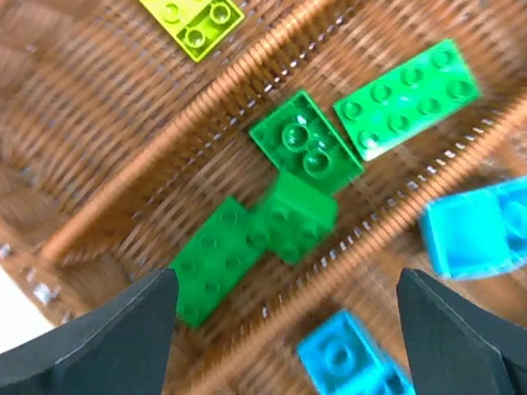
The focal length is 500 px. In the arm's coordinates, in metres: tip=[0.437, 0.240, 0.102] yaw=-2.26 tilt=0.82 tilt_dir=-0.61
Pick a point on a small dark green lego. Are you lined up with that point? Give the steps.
Small dark green lego: pixel (295, 217)
Spot straight below the gripper: (303, 247)
Offset right in the image ≈ -0.003 m
Offset up in the image ≈ 0.014 m
Image right, in the arm's axes = (cos(yaw), sin(yaw)) = (cos(-2.26), sin(-2.26)) = (-0.636, -0.772)
Image up, in the arm's axes = (-sin(yaw), cos(yaw)) = (0.772, -0.636)
Move = offset right × image right + offset up × image up = -0.003 × (-0.636, -0.772) + 0.014 × (0.772, -0.636) = (0.013, -0.007) m
Target = tip + move = (0.437, 0.240) + (0.013, -0.007) = (0.450, 0.233) m
Distance to move = √(0.013² + (-0.007)²) = 0.015 m
Lined up (within 0.02 m)? 0.015 < 0.02, so yes
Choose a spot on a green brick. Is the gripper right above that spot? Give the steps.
Green brick: pixel (433, 84)
Spot straight below the gripper: (303, 247)
Offset right in the image ≈ 0.062 m
Offset up in the image ≈ 0.076 m
Image right, in the arm's axes = (cos(yaw), sin(yaw)) = (cos(-2.26), sin(-2.26)) = (-0.636, -0.772)
Image up, in the arm's axes = (-sin(yaw), cos(yaw)) = (0.772, -0.636)
Move = offset right × image right + offset up × image up = 0.062 × (-0.636, -0.772) + 0.076 × (0.772, -0.636) = (0.019, -0.096) m
Target = tip + move = (0.437, 0.240) + (0.019, -0.096) = (0.456, 0.144) m
Distance to move = √(0.019² + (-0.096)²) = 0.098 m
Lined up (within 0.02 m)? 0.098 ≥ 0.02, so no
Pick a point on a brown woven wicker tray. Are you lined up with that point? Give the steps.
Brown woven wicker tray: pixel (76, 141)
Spot straight below the gripper: (303, 247)
Offset right in the image ≈ -0.120 m
Offset up in the image ≈ 0.053 m
Image right, in the arm's axes = (cos(yaw), sin(yaw)) = (cos(-2.26), sin(-2.26)) = (-0.636, -0.772)
Image up, in the arm's axes = (-sin(yaw), cos(yaw)) = (0.772, -0.636)
Move = offset right × image right + offset up × image up = -0.120 × (-0.636, -0.772) + 0.053 × (0.772, -0.636) = (0.117, 0.059) m
Target = tip + move = (0.437, 0.240) + (0.117, 0.059) = (0.554, 0.299) m
Distance to move = √(0.117² + 0.059²) = 0.131 m
Lined up (within 0.02 m)? 0.131 ≥ 0.02, so no
